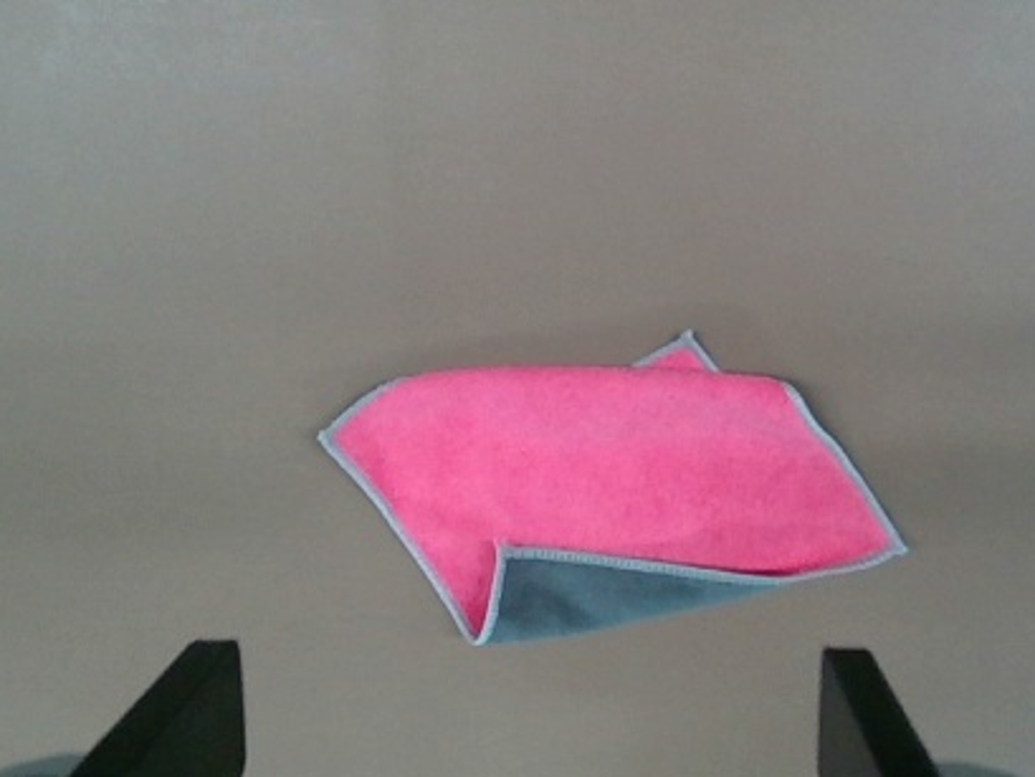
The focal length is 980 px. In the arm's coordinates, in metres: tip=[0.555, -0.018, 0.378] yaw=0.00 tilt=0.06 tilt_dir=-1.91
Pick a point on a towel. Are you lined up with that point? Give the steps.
Towel: at (563, 497)
Going straight down, the gripper lands at: (591, 302)
Gap right in the image ≈ -0.019 m
Gap up in the image ≈ -0.112 m
Image right, in the arm's axes = (cos(yaw), sin(yaw)) = (cos(0.00), sin(0.00)) = (1.000, 0.000)
Image up, in the arm's axes = (-sin(yaw), cos(yaw)) = (0.000, 1.000)
Move = gap right × image right + gap up × image up = -0.019 × (1.000, 0.000) + (-0.112) × (0.000, 1.000) = (-0.019, -0.112) m
Goal = tip + move = (0.555, -0.018) + (-0.019, -0.112) = (0.536, -0.130) m
Distance to move = √((-0.019)² + (-0.112)²) = 0.114 m
Lined up (within 0.02 m)? 0.114 ≥ 0.02, so no
